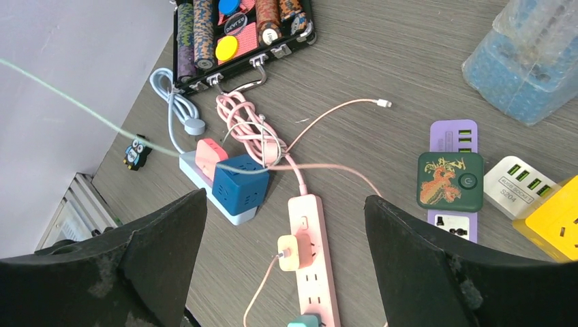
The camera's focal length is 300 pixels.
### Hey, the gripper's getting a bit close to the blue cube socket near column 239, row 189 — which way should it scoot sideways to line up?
left

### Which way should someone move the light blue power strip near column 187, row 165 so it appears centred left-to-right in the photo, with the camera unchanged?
right

